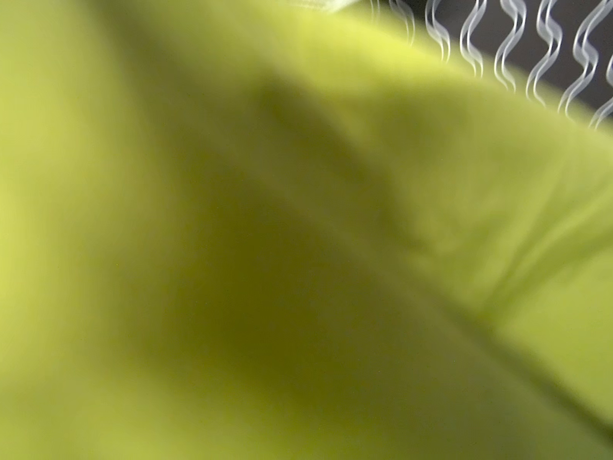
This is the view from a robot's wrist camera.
Along the camera's viewing axis, the point at (526,78) is 0.340 metres out.
From the look of it, the point at (297,397) is 0.073 metres from the camera.
From the viewpoint of this photo, the point at (262,437) is 0.084 metres away.
From where the picture was taken, the point at (477,51) is about 0.336 metres away.
From the viewpoint of this photo, the point at (457,41) is 0.335 metres away.
Taking depth into account, the point at (293,437) and the point at (281,415) are 0.028 metres apart.
